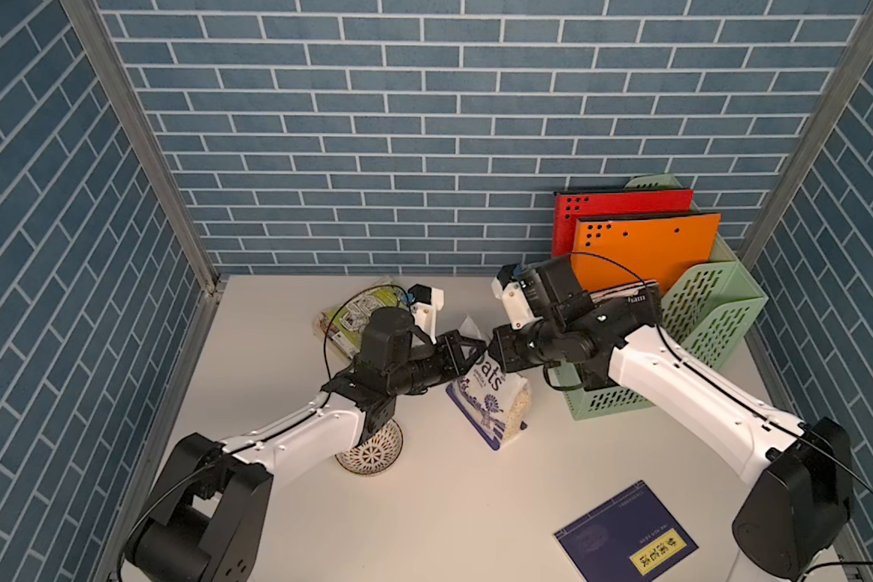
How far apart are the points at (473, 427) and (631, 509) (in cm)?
29.3
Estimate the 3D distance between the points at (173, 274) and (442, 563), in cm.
77.9
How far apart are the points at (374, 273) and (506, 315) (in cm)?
56.4
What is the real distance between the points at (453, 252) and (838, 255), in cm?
71.6
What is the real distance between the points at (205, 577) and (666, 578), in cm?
66.9
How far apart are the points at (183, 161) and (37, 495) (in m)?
0.620
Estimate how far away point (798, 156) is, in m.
1.015
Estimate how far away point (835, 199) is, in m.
0.962
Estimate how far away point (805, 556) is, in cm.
48.4
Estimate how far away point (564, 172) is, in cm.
106.1
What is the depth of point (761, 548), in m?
0.506
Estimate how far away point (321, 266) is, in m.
1.252
